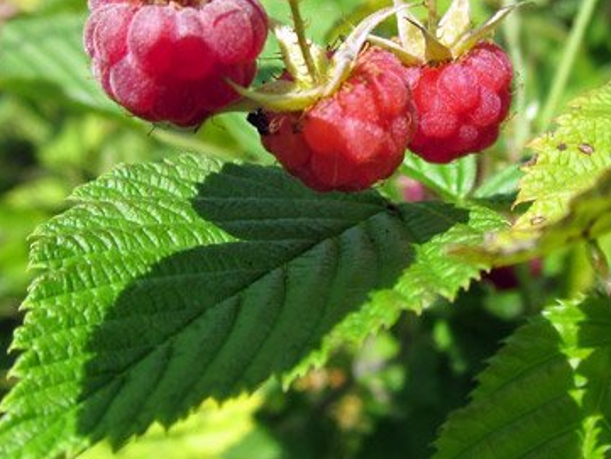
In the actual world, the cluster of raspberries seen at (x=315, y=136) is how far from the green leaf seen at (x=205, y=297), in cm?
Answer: 2 cm
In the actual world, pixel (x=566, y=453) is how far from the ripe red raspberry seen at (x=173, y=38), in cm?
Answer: 6 cm
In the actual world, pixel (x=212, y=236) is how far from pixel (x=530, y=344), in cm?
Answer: 4 cm
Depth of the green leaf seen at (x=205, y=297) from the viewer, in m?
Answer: 0.18 m
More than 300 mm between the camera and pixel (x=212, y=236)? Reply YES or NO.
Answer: NO
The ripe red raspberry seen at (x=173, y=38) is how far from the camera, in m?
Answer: 0.17 m
